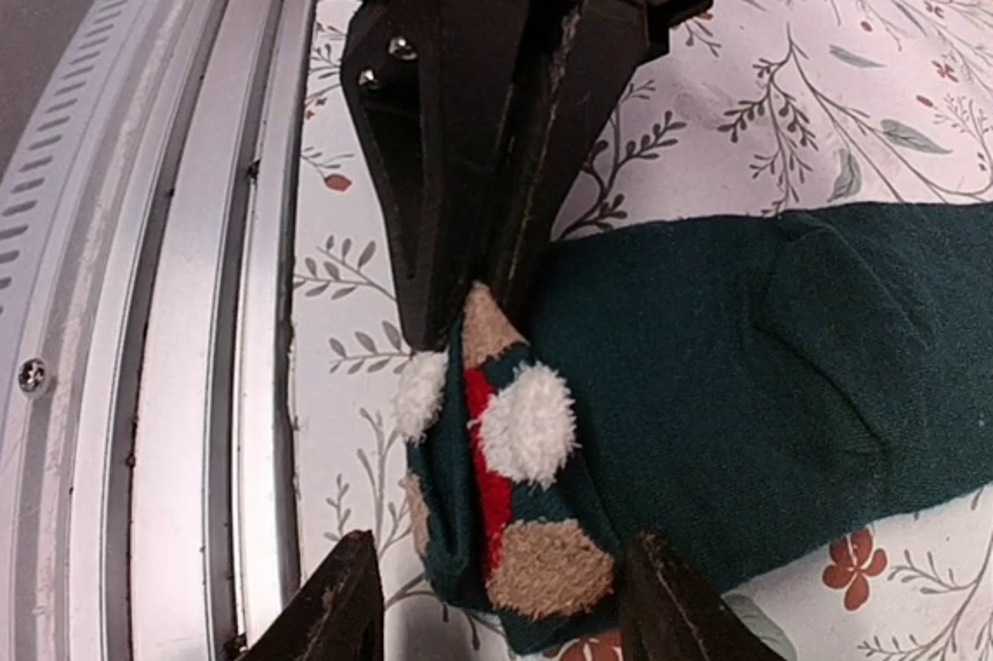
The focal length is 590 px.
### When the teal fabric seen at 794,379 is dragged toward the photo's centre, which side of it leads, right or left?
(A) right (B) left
B

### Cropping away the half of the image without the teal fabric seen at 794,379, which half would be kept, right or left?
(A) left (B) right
B

